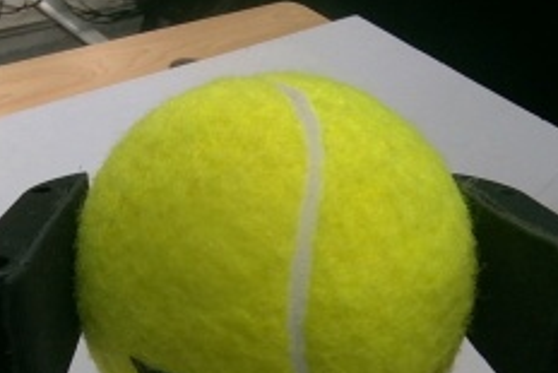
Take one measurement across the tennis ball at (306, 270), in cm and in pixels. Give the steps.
True size ≈ 5.4 cm
Endpoints: (78, 270), (472, 270)
Size in the image = 472 − 78 = 394 px
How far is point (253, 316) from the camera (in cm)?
5.9
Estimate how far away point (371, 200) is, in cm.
6.1
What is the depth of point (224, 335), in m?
0.06
